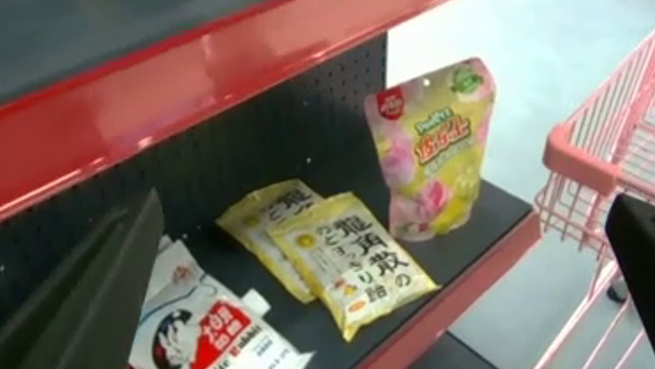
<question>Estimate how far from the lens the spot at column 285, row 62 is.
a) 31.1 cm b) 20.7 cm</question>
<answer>a)</answer>
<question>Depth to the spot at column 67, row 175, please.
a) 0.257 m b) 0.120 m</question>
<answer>a)</answer>
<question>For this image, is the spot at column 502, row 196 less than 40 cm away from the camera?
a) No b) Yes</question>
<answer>a)</answer>
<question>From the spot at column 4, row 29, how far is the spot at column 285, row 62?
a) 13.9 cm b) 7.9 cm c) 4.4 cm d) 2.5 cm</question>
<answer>a)</answer>
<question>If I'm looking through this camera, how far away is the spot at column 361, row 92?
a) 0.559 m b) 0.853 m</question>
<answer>b)</answer>
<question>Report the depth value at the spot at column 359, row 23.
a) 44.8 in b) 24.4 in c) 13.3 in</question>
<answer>c)</answer>
